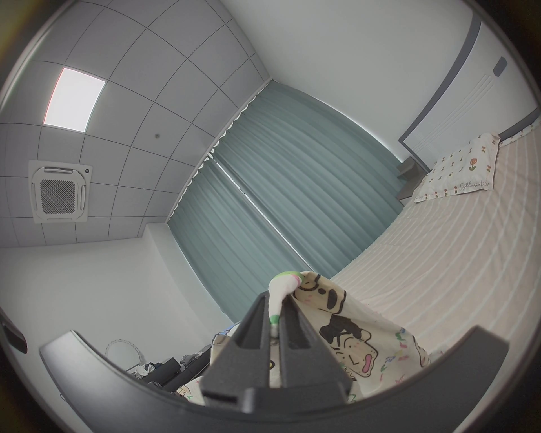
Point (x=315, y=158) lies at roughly 64 inches from the camera.
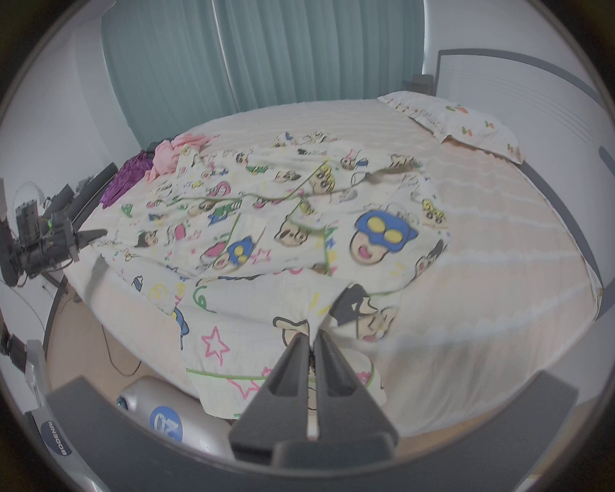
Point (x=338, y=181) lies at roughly 9 inches from the camera.
